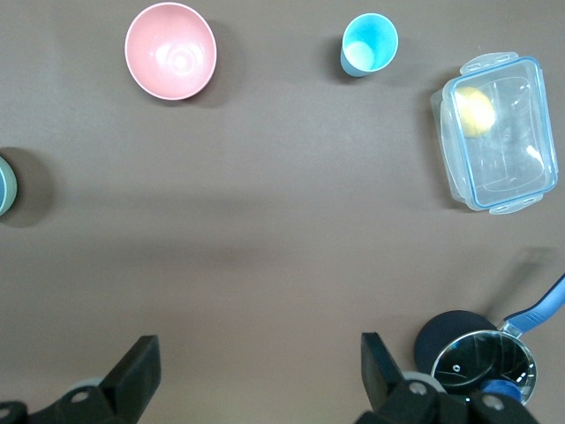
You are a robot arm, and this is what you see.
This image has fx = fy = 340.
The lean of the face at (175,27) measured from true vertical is 56°.
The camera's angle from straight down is 10°.
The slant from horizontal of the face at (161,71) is 21°.
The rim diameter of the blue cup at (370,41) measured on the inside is 7 cm.
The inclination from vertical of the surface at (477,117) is 87°.
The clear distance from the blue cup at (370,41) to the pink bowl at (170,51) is 19 cm.
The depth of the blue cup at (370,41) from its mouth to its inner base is 4 cm.
